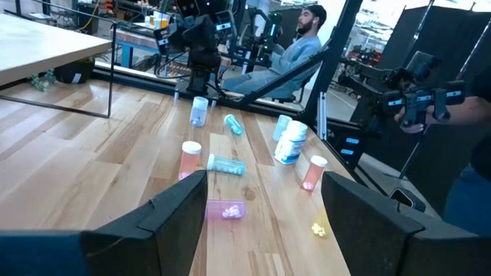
Input: Gripper needs clearance from the white cap near (192, 146). Right or left? Answer in JSON.
Output: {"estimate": "right"}
Input: If the gripper moves 90 cm forward, will its fingertips undershoot the white bottle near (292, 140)? Answer in JSON.
Output: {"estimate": false}
Input: Seen in this image, does the white bottle lie left or right of the gripper? Answer in JSON.
Output: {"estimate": "right"}
Input: Does a forward move of 10 cm take the gripper's fingertips past the white cap near (192, 146)? Answer in JSON.
Output: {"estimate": false}
